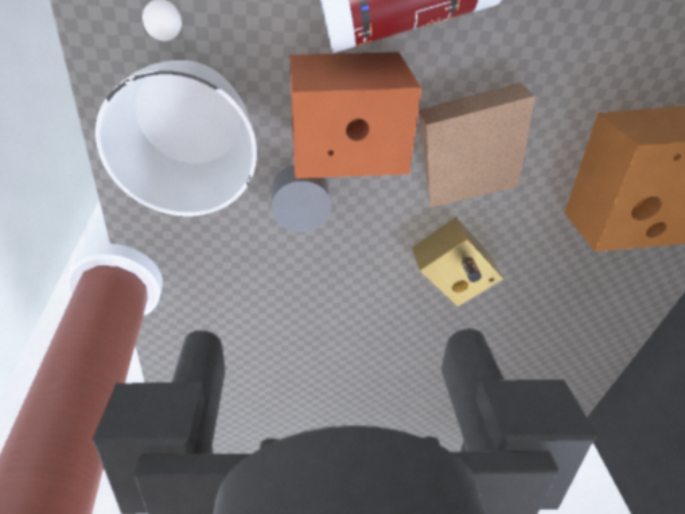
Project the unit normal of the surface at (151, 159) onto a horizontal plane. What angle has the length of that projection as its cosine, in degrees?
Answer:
15°.
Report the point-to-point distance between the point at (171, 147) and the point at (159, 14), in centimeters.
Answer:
11 cm.
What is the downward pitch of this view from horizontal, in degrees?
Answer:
51°.
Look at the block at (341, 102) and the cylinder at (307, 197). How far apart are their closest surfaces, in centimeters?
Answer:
3 cm.
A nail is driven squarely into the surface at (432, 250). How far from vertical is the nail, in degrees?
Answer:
90°.
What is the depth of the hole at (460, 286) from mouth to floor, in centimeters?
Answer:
1 cm.
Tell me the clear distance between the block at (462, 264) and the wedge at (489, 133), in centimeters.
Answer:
2 cm.
